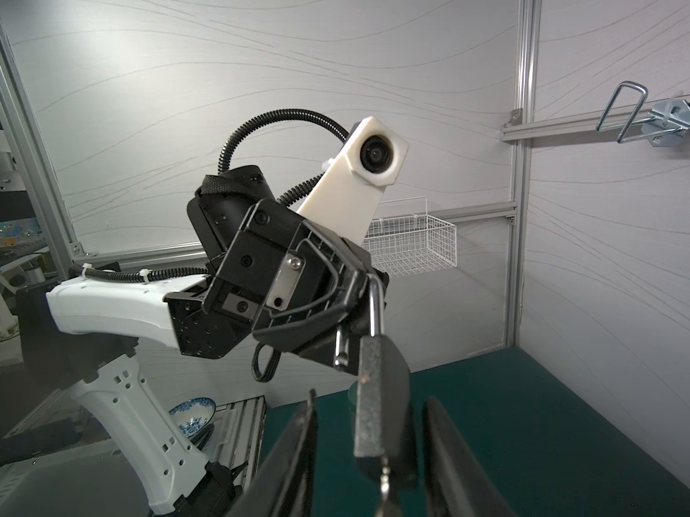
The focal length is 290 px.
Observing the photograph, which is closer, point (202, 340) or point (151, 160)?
point (202, 340)

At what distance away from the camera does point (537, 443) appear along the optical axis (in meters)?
0.557

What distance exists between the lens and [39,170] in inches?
23.08

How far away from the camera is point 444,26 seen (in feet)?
2.020

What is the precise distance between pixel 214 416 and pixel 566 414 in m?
0.774

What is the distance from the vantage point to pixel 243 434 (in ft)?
2.248

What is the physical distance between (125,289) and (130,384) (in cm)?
16.7

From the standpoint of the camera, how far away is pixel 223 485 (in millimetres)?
452

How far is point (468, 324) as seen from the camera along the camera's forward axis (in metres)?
0.824

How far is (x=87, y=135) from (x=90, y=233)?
177 mm

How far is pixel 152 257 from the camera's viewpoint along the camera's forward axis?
0.648 metres

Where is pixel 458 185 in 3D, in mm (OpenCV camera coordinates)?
(294, -175, 716)

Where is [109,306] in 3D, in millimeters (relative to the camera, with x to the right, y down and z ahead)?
(-235, 45, 319)

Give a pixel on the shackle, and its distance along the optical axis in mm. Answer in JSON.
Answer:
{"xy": [374, 308], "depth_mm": 99}

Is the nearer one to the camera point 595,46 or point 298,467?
point 298,467

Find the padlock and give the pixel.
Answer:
[382, 403]

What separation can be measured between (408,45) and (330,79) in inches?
7.33

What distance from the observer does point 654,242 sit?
450mm

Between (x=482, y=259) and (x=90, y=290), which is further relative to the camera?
(x=482, y=259)
